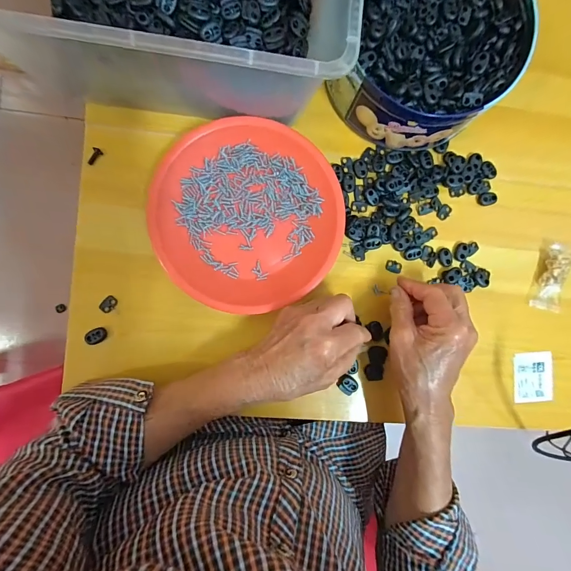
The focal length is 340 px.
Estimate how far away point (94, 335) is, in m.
0.35
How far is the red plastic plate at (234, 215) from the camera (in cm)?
35.2
